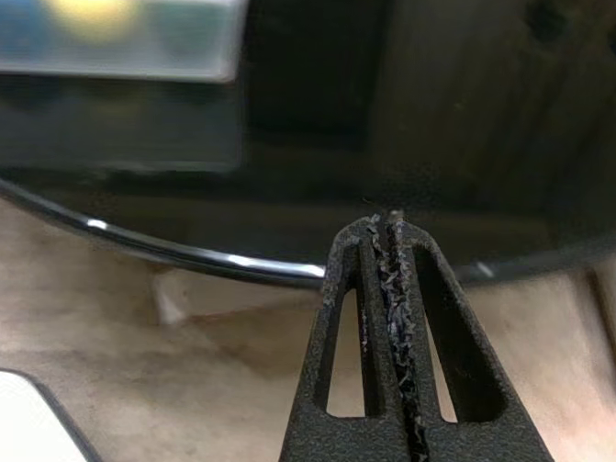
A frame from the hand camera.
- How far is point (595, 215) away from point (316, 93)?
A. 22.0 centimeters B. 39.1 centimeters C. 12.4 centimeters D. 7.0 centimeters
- A
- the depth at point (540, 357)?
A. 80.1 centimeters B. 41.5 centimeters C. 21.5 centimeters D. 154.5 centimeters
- A
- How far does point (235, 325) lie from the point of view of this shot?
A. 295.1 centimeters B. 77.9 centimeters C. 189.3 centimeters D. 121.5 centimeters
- B
